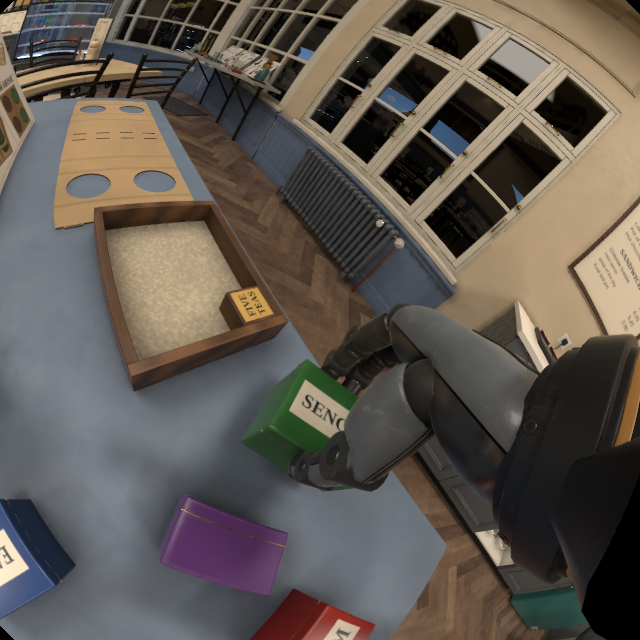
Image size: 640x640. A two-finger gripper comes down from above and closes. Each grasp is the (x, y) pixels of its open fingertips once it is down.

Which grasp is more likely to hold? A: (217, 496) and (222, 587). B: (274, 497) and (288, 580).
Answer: A

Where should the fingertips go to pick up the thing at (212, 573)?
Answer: [[203, 583], [234, 501]]

